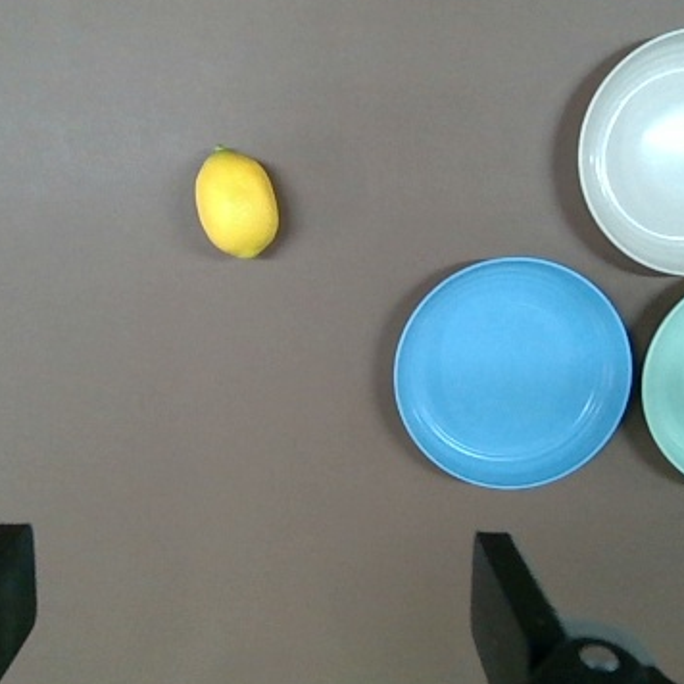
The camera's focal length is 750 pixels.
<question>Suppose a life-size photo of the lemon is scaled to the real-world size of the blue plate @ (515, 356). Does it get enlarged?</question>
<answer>Yes.</answer>
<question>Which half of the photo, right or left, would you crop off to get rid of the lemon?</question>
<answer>Left.</answer>
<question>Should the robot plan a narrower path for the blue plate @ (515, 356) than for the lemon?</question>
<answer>No.</answer>
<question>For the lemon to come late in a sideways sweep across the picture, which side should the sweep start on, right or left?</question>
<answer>Right.</answer>
